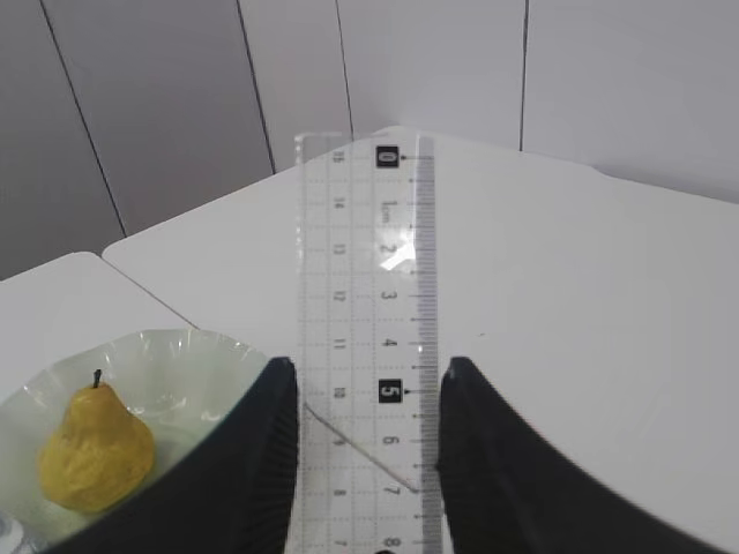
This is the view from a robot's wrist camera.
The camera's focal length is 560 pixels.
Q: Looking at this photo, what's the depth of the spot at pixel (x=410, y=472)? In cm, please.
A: 12.3cm
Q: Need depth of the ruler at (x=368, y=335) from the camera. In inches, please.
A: 4.8in
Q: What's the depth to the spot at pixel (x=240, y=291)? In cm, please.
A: 66.4cm
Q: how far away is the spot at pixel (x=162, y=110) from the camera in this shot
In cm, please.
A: 129.5cm
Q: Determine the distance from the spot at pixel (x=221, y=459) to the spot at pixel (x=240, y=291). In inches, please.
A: 23.6in
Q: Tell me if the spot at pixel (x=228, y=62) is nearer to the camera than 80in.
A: yes
